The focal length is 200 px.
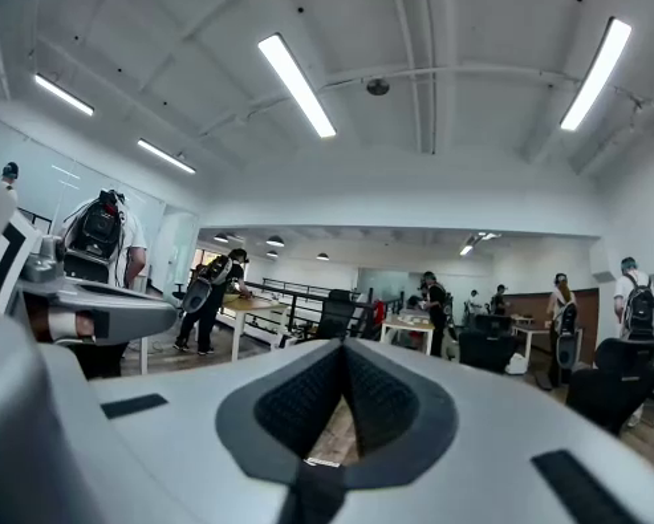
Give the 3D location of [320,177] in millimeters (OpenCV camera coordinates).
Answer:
(-143, -1582, 3526)

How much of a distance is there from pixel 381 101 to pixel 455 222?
203.5cm

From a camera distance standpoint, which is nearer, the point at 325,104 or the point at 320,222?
the point at 325,104

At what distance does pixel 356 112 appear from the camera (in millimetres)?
2482

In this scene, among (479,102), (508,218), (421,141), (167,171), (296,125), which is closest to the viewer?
(479,102)

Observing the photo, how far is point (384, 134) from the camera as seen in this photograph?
9.312 feet

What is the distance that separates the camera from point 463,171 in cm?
248.9

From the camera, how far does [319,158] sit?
3594mm

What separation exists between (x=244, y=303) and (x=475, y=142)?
171.57 inches

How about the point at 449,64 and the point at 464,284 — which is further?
the point at 464,284

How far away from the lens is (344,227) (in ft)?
10.649

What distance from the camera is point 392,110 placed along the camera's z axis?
230.5cm

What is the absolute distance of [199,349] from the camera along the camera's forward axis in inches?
101.01

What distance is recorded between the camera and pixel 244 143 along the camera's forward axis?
3.726 metres

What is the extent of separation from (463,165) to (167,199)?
6.110 meters

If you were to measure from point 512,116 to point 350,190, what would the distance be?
2.753 metres

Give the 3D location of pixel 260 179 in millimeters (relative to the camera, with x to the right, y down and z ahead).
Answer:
(-1517, -1812, 4171)

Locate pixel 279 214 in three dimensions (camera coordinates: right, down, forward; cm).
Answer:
(-94.1, -91.7, 378.9)

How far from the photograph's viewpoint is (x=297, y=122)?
2.929 metres

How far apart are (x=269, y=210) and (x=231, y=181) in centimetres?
175.1

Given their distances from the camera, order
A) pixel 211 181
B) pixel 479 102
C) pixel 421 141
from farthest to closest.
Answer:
pixel 211 181, pixel 421 141, pixel 479 102

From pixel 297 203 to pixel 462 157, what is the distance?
300.6cm
